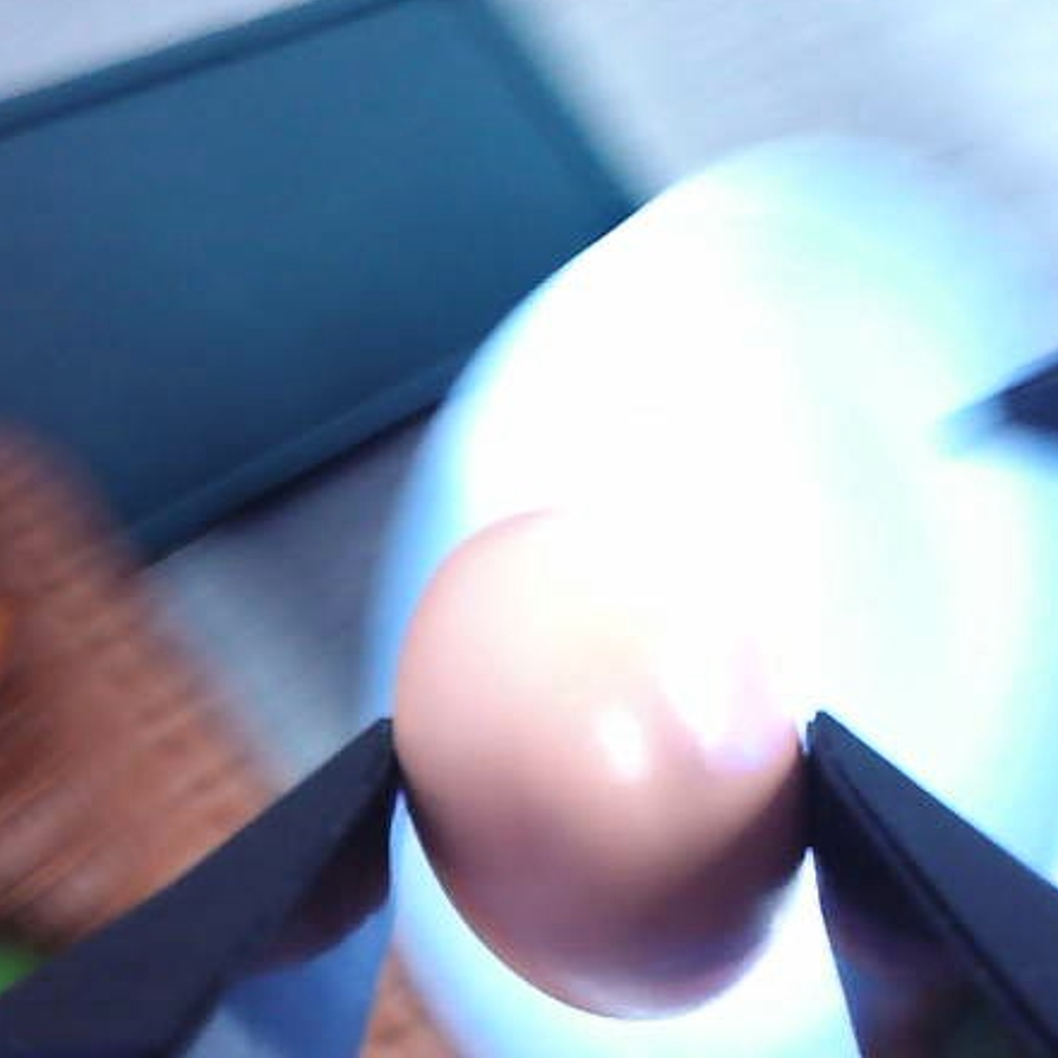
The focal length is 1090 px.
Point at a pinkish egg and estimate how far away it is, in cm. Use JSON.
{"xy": [603, 759], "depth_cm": 10.4}
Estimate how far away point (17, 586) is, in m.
0.278
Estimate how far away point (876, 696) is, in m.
0.327
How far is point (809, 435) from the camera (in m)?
0.298
